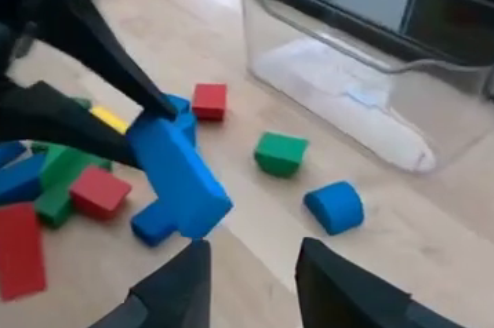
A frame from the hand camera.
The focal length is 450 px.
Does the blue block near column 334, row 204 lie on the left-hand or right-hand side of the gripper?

right

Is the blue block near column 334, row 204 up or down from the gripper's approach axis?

down

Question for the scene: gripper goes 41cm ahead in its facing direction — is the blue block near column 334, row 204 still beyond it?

no

